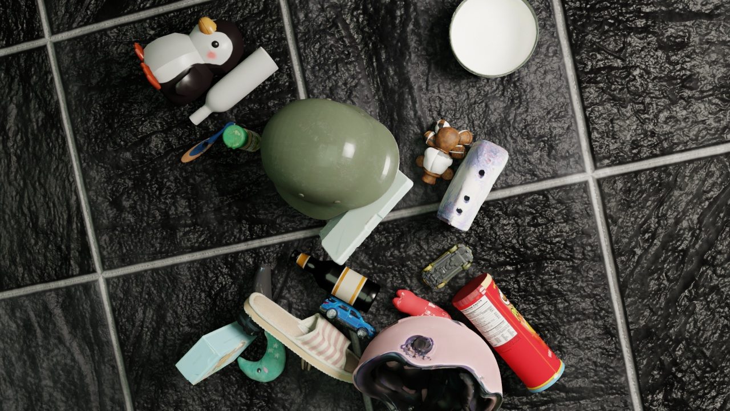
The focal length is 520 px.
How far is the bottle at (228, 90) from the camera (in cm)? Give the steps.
Endpoints: (191, 121), (270, 56)
Actual size ≈ 19.9 cm
Size in the image = √((270 − 191)² + (121 − 56)²) = 102 px
Distance from the camera = focal length × actual size / size in the image = 520 × 19.9 / 102 = 101.5 cm
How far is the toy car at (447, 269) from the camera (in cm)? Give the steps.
Endpoints: (425, 283), (470, 249)
Actual size ≈ 10.7 cm
Size in the image = √((470 − 425)² + (283 − 249)²) = 56 px
Distance from the camera = focal length × actual size / size in the image = 520 × 10.7 / 56 = 99.4 cm
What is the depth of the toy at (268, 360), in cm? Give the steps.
Endpoints: (246, 376), (281, 343)
Actual size ≈ 9.6 cm
Size in the image = √((281 − 246)² + (376 − 343)²) = 48 px
Distance from the camera = focal length × actual size / size in the image = 520 × 9.6 / 48 = 104.0 cm
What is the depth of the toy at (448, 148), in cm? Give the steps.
Endpoints: (453, 127), (425, 182)
Actual size ≈ 11.5 cm
Size in the image = √((453 − 425)² + (182 − 127)²) = 62 px
Distance from the camera = focal length × actual size / size in the image = 520 × 11.5 / 62 = 96.5 cm
